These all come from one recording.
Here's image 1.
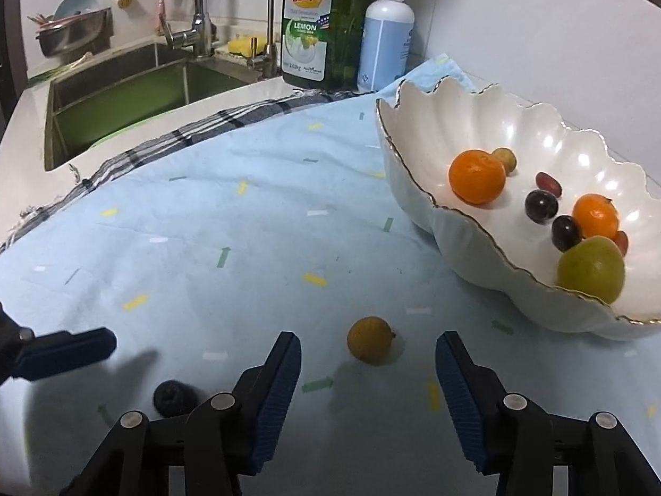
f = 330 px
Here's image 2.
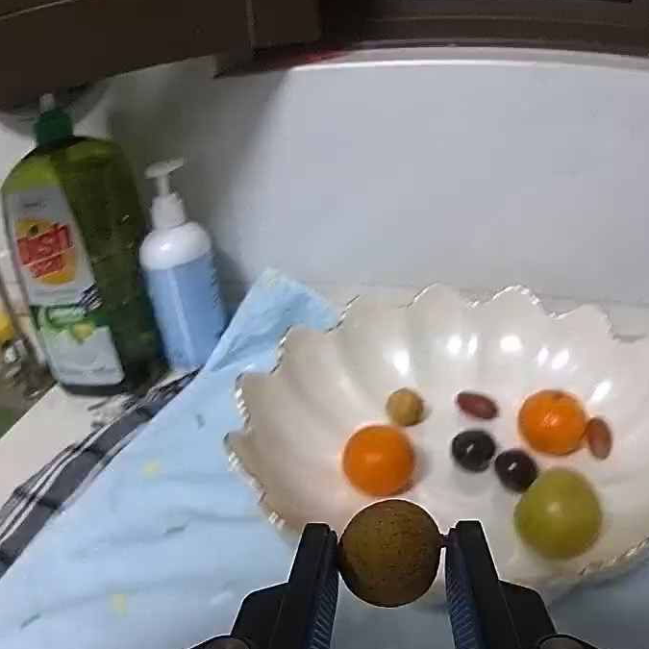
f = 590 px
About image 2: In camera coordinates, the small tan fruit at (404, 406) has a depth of 412 millimetres.
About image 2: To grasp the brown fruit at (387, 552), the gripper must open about 21 millimetres.
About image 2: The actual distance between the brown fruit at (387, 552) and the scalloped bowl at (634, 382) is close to 315 millimetres.
